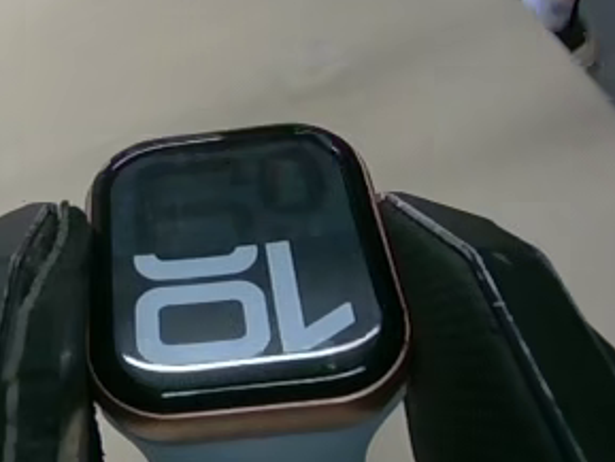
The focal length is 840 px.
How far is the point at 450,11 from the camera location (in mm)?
271

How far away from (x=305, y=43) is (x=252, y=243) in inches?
7.65

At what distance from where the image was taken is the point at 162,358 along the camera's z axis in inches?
3.25

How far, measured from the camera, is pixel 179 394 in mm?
81

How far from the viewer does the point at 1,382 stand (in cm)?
6.1

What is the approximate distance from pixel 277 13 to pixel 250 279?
221 millimetres

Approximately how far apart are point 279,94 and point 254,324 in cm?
18.3

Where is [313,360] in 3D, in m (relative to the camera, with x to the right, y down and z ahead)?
(0.000, 0.013, 0.083)

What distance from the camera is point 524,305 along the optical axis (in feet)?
0.24

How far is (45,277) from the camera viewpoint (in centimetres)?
7.8

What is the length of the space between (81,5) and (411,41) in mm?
150

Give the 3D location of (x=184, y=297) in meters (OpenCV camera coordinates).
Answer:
(-0.013, 0.007, 0.088)

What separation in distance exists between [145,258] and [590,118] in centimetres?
16.3

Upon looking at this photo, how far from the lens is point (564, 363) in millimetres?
70

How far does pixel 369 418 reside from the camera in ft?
0.28

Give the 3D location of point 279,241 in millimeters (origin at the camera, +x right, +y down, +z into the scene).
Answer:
(-4, 1, 94)

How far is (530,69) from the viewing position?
243 millimetres
